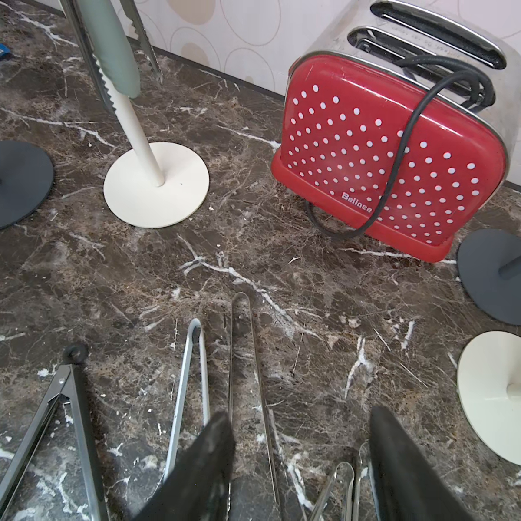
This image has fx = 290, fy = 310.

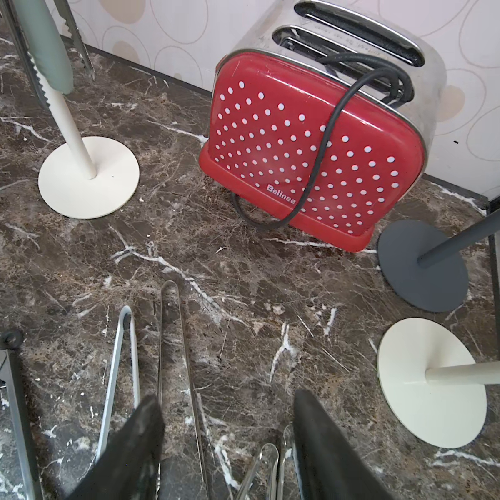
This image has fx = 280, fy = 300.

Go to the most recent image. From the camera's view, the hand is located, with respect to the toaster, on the left.
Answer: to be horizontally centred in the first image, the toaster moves left.
